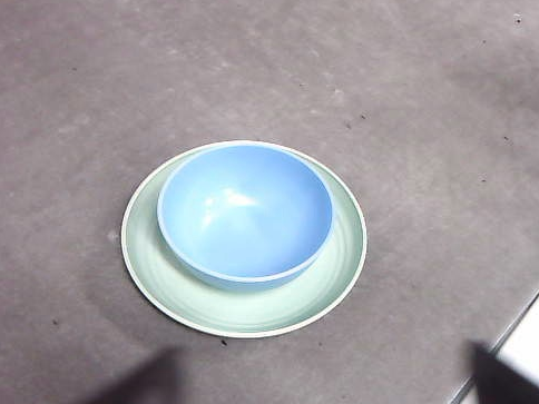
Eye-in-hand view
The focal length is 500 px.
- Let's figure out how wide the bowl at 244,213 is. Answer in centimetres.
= 13.6
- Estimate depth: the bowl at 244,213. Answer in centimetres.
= 45.3
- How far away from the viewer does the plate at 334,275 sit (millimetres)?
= 425
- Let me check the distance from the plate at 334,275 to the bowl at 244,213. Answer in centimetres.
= 10.1
